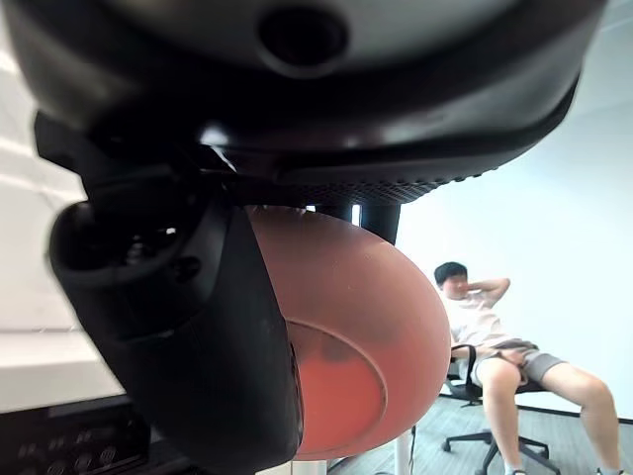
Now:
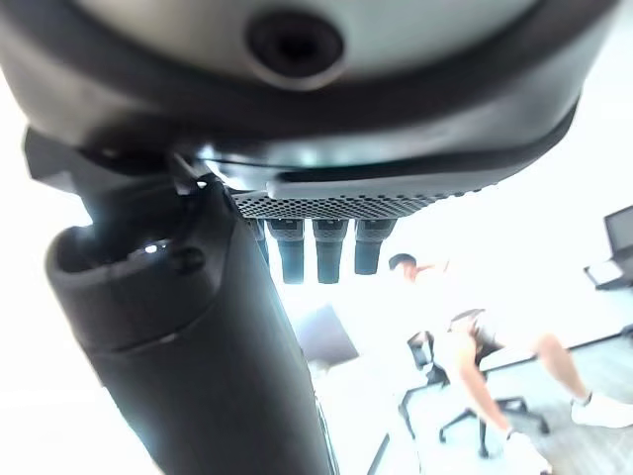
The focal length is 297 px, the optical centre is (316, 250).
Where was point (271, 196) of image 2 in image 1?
moved
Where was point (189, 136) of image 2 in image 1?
on the gripper
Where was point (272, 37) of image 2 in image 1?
on the gripper
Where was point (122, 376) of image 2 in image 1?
on the gripper
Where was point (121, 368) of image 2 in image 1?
on the gripper
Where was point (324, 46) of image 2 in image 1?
on the gripper
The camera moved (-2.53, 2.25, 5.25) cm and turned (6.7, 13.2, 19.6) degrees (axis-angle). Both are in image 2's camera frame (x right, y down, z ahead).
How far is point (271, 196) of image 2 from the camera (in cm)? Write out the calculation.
Same point in image 1: it moved, so can't triangulate
Depth ≈ 7.5 cm
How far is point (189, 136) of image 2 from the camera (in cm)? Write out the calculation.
Same point in image 1: it moves with the camera, so can't triangulate
Depth ≈ 5.3 cm
